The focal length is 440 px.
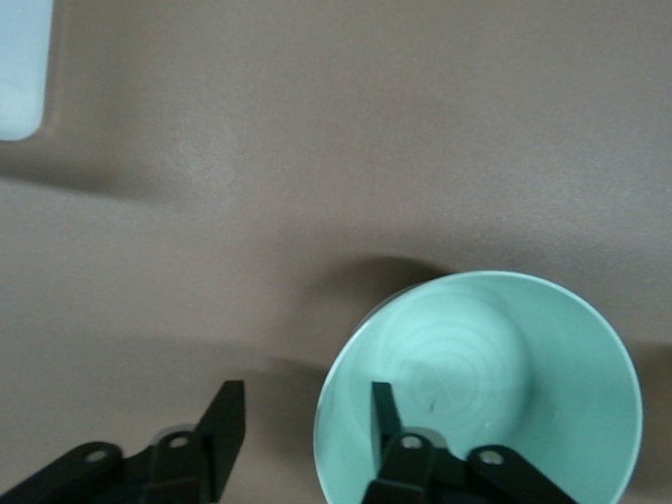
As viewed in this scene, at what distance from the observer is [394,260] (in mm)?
190

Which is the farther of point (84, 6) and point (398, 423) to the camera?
point (84, 6)

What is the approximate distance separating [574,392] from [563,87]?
0.416ft

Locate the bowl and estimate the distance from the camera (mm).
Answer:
[500,398], 196 mm

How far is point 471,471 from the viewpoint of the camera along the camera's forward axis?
0.343 feet

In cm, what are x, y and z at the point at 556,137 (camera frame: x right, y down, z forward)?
(9.5, -4.9, 18.8)

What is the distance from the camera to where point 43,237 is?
0.182 meters

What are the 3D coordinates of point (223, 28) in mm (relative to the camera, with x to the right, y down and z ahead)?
(-46, -90, 176)

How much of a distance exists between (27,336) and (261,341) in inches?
3.95

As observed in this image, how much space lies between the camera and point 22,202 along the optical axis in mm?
179

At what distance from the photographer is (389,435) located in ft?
0.400

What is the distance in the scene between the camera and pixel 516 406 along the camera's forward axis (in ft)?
0.639

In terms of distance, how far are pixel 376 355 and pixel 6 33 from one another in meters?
0.199

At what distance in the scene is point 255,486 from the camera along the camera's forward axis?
0.651ft

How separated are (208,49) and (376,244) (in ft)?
0.347

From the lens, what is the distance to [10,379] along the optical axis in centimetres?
18.7

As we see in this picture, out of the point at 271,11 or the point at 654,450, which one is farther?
the point at 654,450

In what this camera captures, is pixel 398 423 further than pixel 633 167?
No
